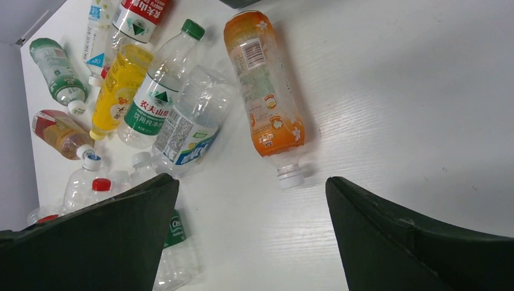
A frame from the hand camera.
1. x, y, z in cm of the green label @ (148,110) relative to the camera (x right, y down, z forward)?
(-16.6, -5.3, 40.9)
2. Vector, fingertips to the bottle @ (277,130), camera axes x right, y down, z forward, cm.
(2.7, -3.4, 14.4)
